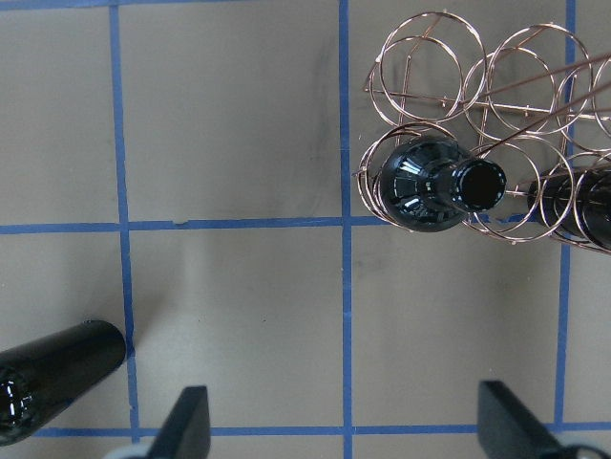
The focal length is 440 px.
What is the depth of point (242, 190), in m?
0.485
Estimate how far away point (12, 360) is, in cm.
35.1
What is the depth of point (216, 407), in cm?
50.7
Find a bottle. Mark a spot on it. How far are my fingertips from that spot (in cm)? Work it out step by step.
Where the fingertips would meet: at (340, 389), depth ≈ 16.0 cm
Bottle: at (431, 179), depth ≈ 28.2 cm
Ahead = object depth - fingertip depth = 28.2 - 16.0 = 12.2 cm
Right of the fingertips ≈ 6.7 cm
Down from the fingertips ≈ -9.0 cm
Straight-line distance = sqrt(ahead^2 + right^2 + down^2) = sqrt(12.2^2 + 6.7^2 + (-9.0)^2) = 16.6 cm
